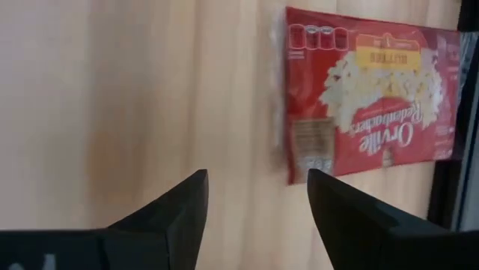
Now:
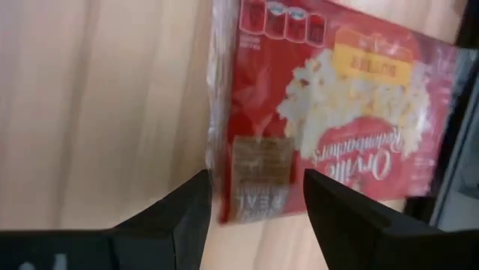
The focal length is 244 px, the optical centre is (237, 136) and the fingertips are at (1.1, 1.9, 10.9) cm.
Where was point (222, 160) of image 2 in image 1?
[286, 138]
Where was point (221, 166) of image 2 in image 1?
[285, 142]
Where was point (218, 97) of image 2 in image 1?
[278, 94]
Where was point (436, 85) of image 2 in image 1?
[444, 65]
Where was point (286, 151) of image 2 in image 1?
[329, 127]
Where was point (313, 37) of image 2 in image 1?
[340, 44]
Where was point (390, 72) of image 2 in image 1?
[402, 60]
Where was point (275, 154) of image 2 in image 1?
[322, 130]
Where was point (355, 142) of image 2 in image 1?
[381, 117]
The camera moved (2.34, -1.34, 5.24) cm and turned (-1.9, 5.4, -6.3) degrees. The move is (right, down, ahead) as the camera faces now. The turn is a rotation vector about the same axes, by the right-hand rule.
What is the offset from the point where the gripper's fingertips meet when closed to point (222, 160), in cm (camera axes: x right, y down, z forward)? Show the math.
Same point in image 1: (286, 138)
Lens distortion: small
Without the rotation = (286, 138) rotated by (1.9, -5.4, 6.3) degrees = (262, 134)
Disparity in x = 262 − 222 = 40 px
Pixels from centre = 262 − 237 = 25 px
Depth = (focal length × move right − pixels from centre × move ahead) ÷ disparity = (244 × 2.34 − 25 × 5.24) ÷ 40 = (570.96 − 131) ÷ 40 = 439.96 ÷ 40 = 11.0 cm
Right of the camera = (x − centre x) × depth ÷ focal length = (222 − 237) × 11.0 ÷ 244 = -0.7 cm
Down from the camera = (y − centre y) × depth ÷ focal length = (160 − 136) × 11.0 ÷ 244 = 1.1 cm
Offset = (right, down, depth) − fingertips = (-0.7, 1.1, 11.0) − (1.1, 1.9, 10.9) = (-1.8, -0.8, 0.1) cm
If I closed now, would that point be between the fingertips? yes
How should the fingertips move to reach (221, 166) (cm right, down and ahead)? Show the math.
Same point in image 1: (285, 142)
Lens distortion: small
Without the rotation = (285, 142) rotated by (1.9, -5.4, 6.3) degrees = (261, 138)
Disparity in x = 261 − 221 = 40 px
Pixels from centre = 261 − 237 = 24 px
Depth = (focal length × move right − pixels from centre × move ahead) ÷ disparity = (244 × 2.34 − 24 × 5.24) ÷ 40 = (570.96 − 125.76) ÷ 40 = 445.2 ÷ 40 = 11.1 cm
Right of the camera = (x − centre x) × depth ÷ focal length = (221 − 237) × 11.1 ÷ 244 = -0.7 cm
Down from the camera = (y − centre y) × depth ÷ focal length = (166 − 136) × 11.1 ÷ 244 = 1.4 cm
Offset = (right, down, depth) − fingertips = (-0.7, 1.4, 11.1) − (1.1, 1.9, 10.9) = (-1.8, -0.5, 0.2) cm
If I closed now, would that point be between the fingertips? yes
